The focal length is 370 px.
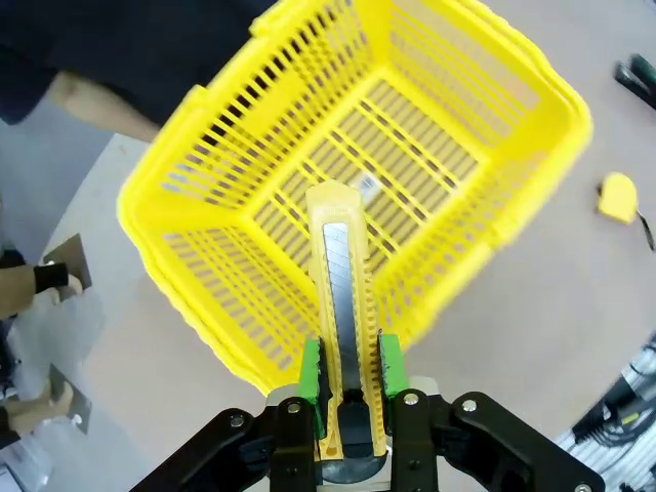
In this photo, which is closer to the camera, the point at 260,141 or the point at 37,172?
the point at 260,141

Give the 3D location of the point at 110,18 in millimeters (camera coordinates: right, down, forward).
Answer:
(-252, -271, 321)

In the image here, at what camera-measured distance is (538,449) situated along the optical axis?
0.244 feet

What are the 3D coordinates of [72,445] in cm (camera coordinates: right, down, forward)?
(-159.6, 122.5, 171.2)

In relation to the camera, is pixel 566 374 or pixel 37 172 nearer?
pixel 566 374

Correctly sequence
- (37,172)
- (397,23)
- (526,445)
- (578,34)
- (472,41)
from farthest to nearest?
(37,172) → (578,34) → (397,23) → (472,41) → (526,445)

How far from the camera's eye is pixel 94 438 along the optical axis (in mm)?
1653

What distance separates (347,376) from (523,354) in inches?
14.95

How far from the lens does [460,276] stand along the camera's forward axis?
0.257 metres

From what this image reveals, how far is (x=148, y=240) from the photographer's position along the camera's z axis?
30.7 cm

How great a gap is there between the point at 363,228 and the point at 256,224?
1.164 ft

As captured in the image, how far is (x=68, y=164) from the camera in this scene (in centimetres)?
162.7

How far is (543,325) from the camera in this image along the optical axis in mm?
413

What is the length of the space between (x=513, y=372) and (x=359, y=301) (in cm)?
39.1

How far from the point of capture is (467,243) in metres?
0.274

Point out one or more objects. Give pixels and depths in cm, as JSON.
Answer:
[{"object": "utility knife", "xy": [343, 297], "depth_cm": 13.7}]

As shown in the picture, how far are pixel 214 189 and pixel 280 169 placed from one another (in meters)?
0.099

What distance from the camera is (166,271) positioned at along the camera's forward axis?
0.302 metres
